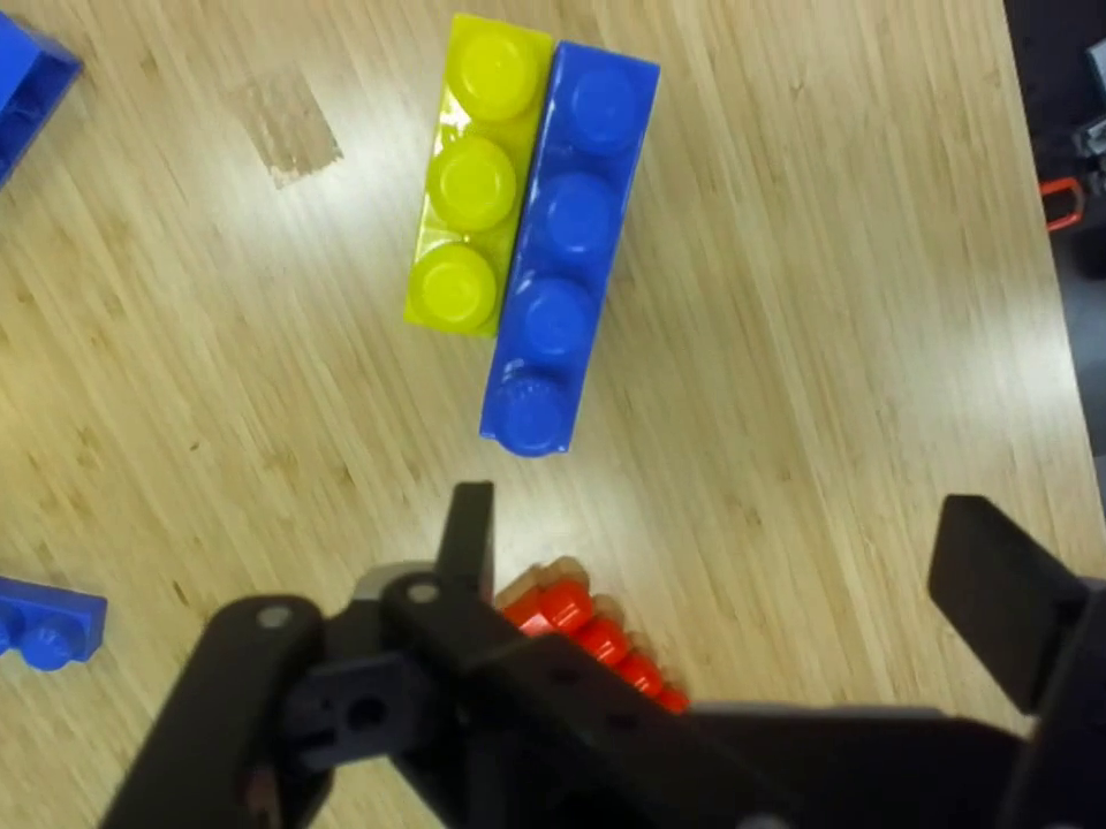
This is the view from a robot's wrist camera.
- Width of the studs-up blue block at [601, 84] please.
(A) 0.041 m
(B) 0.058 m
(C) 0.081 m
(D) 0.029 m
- D
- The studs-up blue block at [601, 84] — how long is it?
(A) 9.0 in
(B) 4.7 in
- B
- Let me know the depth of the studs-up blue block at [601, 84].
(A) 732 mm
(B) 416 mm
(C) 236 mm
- C
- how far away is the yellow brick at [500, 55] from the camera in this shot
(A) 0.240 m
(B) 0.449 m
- A
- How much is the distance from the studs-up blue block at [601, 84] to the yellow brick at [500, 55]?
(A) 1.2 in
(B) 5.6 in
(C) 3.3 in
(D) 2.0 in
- A
